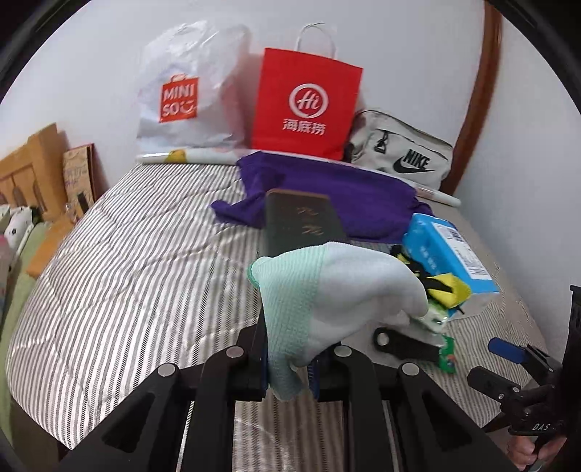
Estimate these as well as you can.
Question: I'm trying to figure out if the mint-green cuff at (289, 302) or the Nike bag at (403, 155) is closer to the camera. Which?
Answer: The mint-green cuff is closer.

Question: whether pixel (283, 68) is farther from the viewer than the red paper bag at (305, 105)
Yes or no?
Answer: no

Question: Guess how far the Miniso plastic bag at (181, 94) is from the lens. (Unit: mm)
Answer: The camera is 321 mm from the Miniso plastic bag at (181, 94).

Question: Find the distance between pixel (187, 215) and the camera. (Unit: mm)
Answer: Somewhere near 291 mm.

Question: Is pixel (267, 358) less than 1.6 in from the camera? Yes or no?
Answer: no

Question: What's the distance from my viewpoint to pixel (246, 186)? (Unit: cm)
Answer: It's about 32.8 cm away.

